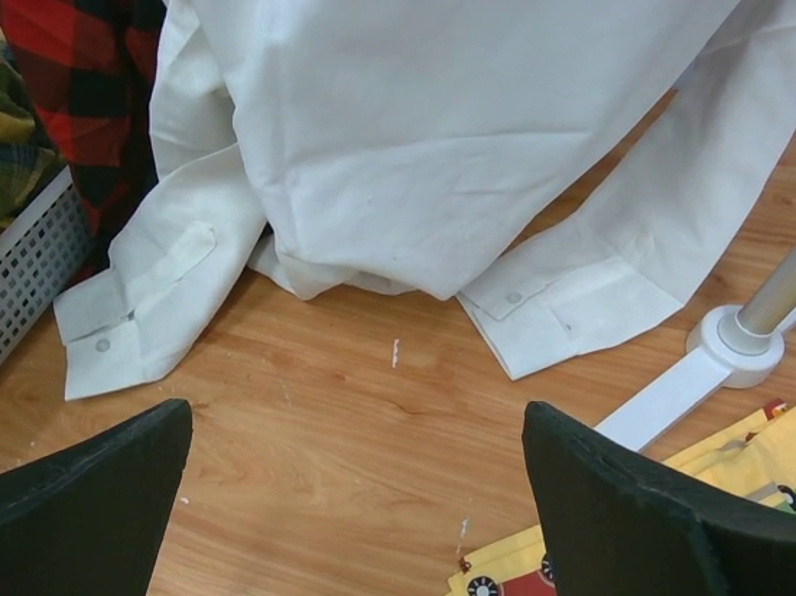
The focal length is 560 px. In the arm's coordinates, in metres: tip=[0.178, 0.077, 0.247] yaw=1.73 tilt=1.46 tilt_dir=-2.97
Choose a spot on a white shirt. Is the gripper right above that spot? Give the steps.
White shirt: at (398, 133)
Where the gripper would land: (390, 590)
Offset right in the picture ≈ 0.013 m
Offset up in the picture ≈ 0.220 m
Picture right, in the arm's axes = (cos(yaw), sin(yaw)) = (cos(1.73), sin(1.73)) = (-0.159, 0.987)
Picture up, in the arm's axes = (-sin(yaw), cos(yaw)) = (-0.987, -0.159)
Move = offset right × picture right + offset up × picture up = 0.013 × (-0.159, 0.987) + 0.220 × (-0.987, -0.159) = (-0.219, -0.022) m
New position = tip + move = (0.178, 0.077) + (-0.219, -0.022) = (-0.041, 0.055) m
Distance to move = √((-0.219)² + (-0.022)²) = 0.220 m
Lined up (within 0.02 m)? 0.220 ≥ 0.02, so no
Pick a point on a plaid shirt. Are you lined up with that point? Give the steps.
Plaid shirt: at (85, 54)
Where the gripper would land: (390, 590)
Offset right in the picture ≈ -0.182 m
Offset up in the picture ≈ 0.279 m
Picture right, in the arm's axes = (cos(yaw), sin(yaw)) = (cos(1.73), sin(1.73)) = (-0.159, 0.987)
Picture up, in the arm's axes = (-sin(yaw), cos(yaw)) = (-0.987, -0.159)
Move = offset right × picture right + offset up × picture up = -0.182 × (-0.159, 0.987) + 0.279 × (-0.987, -0.159) = (-0.246, -0.224) m
New position = tip + move = (0.178, 0.077) + (-0.246, -0.224) = (-0.068, -0.147) m
Distance to move = √((-0.246)² + (-0.224)²) = 0.333 m
Lined up (within 0.02 m)? 0.333 ≥ 0.02, so no
